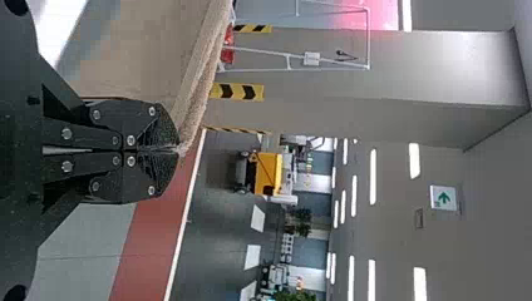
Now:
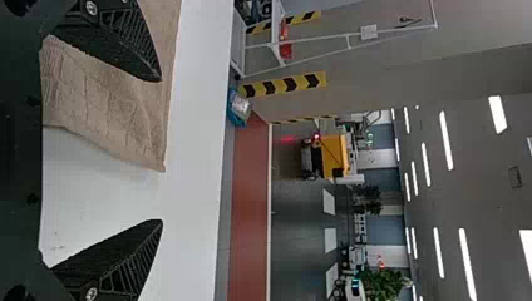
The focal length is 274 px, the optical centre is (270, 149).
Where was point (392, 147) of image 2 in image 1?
[328, 174]
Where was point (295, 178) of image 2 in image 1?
[224, 189]
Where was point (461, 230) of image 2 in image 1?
[371, 261]
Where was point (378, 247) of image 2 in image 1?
[300, 269]
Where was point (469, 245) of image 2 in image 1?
[376, 276]
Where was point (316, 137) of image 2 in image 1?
[254, 151]
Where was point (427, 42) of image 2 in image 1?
[360, 80]
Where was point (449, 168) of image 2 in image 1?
[371, 203]
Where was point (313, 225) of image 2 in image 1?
[235, 239]
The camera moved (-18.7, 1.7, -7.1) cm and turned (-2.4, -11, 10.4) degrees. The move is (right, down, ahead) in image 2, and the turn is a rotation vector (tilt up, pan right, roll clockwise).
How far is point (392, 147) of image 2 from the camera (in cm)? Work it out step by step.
Same point in image 1: (328, 174)
Lens distortion: small
Corrected for the turn = (328, 174) rotated by (2.4, 11, -10.4) degrees = (388, 147)
Shift in x = 388 - 392 = -4 px, too small to triangulate
Depth: about 1363.3 cm
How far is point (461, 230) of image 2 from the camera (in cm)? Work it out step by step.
Same point in image 1: (371, 261)
Lens distortion: small
Corrected for the turn = (371, 261) rotated by (2.4, 11, -10.4) degrees = (454, 232)
Shift in x = 454 - 461 = -7 px, too small to triangulate
Depth: about 523.3 cm
